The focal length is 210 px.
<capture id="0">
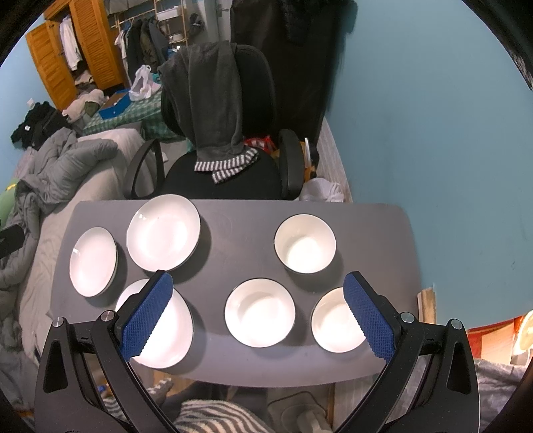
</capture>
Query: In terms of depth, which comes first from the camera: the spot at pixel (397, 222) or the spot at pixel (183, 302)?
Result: Comparing the spot at pixel (397, 222) with the spot at pixel (183, 302), the nearer to the camera is the spot at pixel (183, 302).
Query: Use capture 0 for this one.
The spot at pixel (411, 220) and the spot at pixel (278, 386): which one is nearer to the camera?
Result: Looking at the spot at pixel (411, 220) and the spot at pixel (278, 386), the camera sits closer to the spot at pixel (278, 386).
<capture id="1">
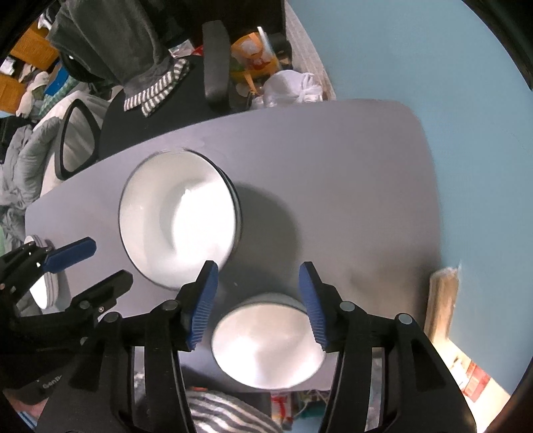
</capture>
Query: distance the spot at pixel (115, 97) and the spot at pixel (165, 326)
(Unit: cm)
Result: The actual distance between the spot at pixel (115, 97) and the spot at pixel (165, 326) is close to 78.5cm.
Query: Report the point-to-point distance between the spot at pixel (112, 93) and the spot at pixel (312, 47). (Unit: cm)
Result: The distance from the spot at pixel (112, 93) to the spot at pixel (312, 47) is 138.1cm.
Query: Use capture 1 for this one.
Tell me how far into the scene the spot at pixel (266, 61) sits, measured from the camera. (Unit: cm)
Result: The spot at pixel (266, 61) lies at roughly 57.7cm from the camera.
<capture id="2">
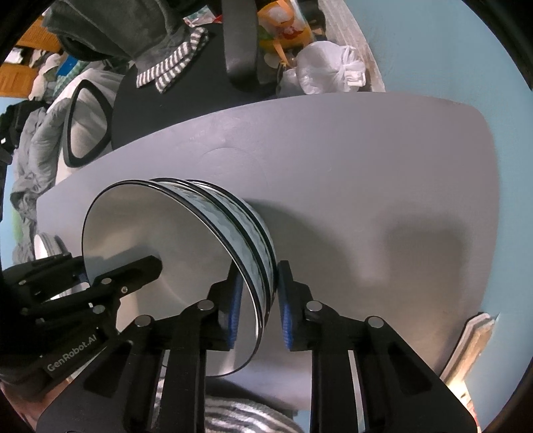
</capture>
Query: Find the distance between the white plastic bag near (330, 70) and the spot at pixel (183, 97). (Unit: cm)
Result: The real-world distance between the white plastic bag near (330, 70) and the spot at pixel (183, 97) is approximately 37.2cm.
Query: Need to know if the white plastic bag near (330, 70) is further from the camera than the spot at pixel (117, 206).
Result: Yes.
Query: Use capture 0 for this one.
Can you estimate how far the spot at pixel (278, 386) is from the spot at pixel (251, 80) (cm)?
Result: The 3D distance between the spot at pixel (251, 80) and the spot at pixel (278, 386) comes to 88.1cm.
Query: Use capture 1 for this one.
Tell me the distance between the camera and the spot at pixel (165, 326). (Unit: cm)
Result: The picture puts the spot at pixel (165, 326) at a depth of 6.2cm.
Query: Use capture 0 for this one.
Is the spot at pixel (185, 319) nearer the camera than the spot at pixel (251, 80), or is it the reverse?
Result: Checking the spot at pixel (185, 319) against the spot at pixel (251, 80), the one with less depth is the spot at pixel (185, 319).
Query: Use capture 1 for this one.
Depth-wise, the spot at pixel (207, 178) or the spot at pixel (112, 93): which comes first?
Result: Of the spot at pixel (207, 178) and the spot at pixel (112, 93), the camera is closer to the spot at pixel (207, 178).
